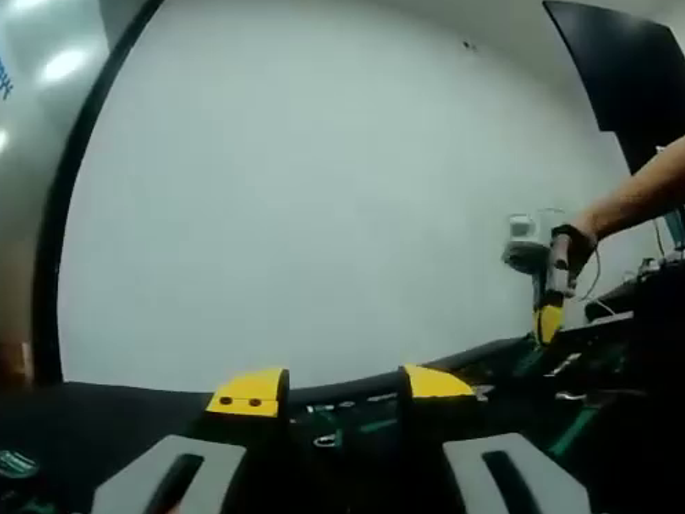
<question>Is it more than 36 cm from the camera to the spot at (301, 131)?</question>
<answer>yes</answer>
<question>Depth estimate for the spot at (412, 338), please. In cm, please.</question>
<answer>72.6 cm</answer>
<question>What depth does the camera see the spot at (371, 262) at (cm)?</question>
<answer>74.3 cm</answer>
<question>depth of the spot at (127, 188)
In cm, please.</question>
<answer>57.6 cm</answer>
<question>Where along the depth axis is the spot at (244, 126), counting from the camera (cm)?</question>
<answer>72.4 cm</answer>
<question>is the camera less than 3 cm away from the spot at (430, 437)</question>
<answer>no</answer>
<question>For this image, determine the depth of the spot at (324, 369). In cm, please.</question>
<answer>63.5 cm</answer>
